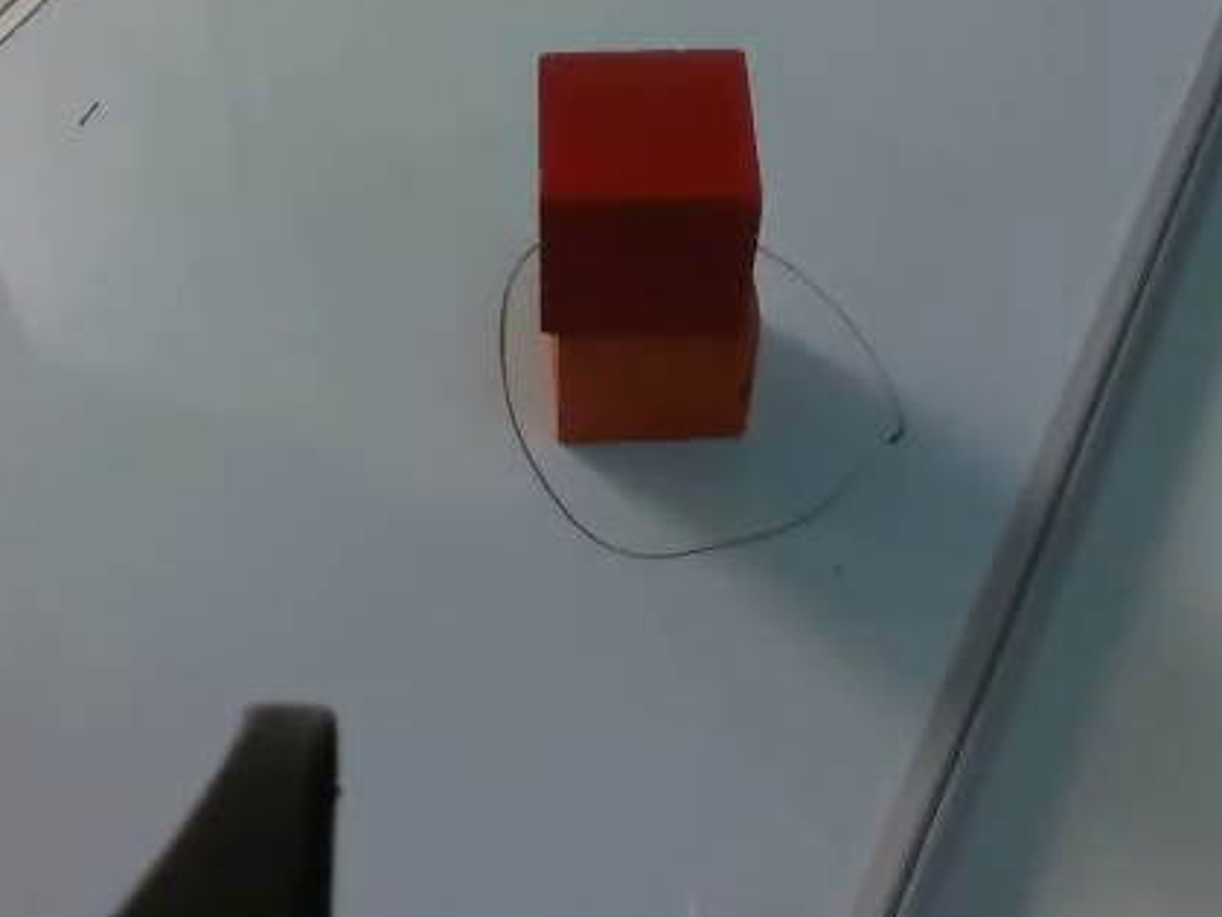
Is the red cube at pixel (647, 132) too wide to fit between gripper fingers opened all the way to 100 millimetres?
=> nope
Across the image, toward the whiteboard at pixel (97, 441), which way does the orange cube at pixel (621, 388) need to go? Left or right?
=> left
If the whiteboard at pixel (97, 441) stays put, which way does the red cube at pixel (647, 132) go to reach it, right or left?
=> left
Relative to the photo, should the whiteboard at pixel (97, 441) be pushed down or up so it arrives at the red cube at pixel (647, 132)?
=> up
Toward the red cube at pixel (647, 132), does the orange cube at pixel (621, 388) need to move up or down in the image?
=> up
